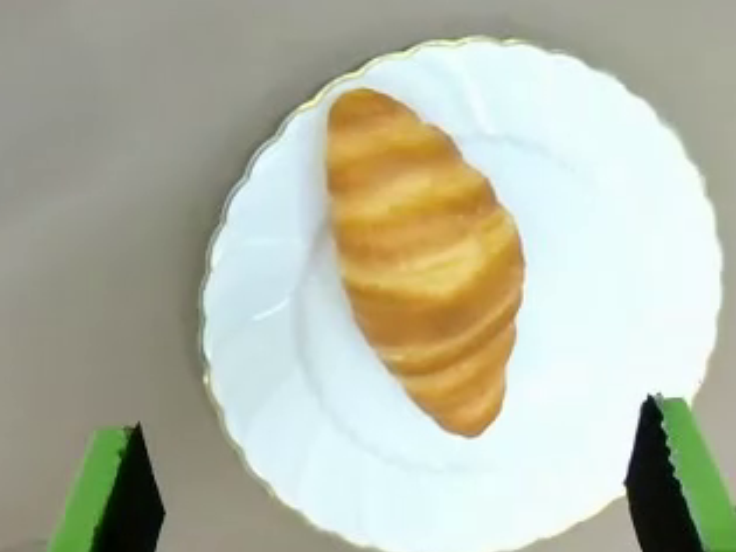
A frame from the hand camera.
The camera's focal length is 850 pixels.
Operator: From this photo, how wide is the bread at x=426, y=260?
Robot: It measures about 2.6 in.
